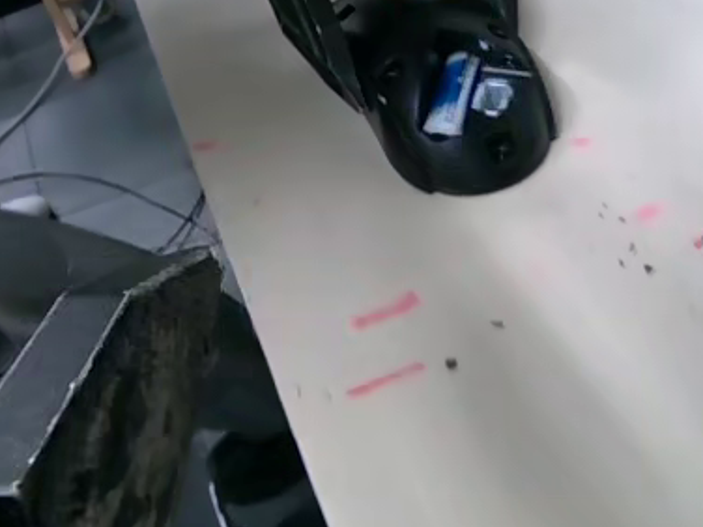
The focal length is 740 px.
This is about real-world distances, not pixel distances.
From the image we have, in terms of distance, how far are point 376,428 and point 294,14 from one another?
13.7 cm

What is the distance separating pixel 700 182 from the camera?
22.6 centimetres

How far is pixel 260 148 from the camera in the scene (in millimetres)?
261

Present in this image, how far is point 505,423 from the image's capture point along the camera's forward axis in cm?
18.9

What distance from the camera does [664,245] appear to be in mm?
214

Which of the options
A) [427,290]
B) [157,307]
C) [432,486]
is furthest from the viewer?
[427,290]

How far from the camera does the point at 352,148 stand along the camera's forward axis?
0.255 meters

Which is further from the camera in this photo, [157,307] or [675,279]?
[675,279]

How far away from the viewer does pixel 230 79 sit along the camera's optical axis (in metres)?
0.285

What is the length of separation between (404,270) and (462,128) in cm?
4.9

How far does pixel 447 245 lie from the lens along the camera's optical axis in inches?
8.88

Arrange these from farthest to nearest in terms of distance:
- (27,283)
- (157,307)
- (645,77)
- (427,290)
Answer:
(27,283) → (645,77) → (427,290) → (157,307)

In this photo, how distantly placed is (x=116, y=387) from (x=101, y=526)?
12mm

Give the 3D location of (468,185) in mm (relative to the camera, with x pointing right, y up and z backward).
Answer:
(37, 25, -231)

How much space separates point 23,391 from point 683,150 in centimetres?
22.5

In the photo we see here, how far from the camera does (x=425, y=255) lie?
22.4cm

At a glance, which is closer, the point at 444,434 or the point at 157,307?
the point at 157,307

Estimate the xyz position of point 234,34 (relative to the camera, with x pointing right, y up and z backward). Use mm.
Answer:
(-49, 96, -302)

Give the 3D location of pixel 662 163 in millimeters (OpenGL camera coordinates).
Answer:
(103, 33, -233)

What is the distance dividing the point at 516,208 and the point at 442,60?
2.17 inches

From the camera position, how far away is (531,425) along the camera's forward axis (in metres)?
0.188

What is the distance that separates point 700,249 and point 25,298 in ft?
1.089
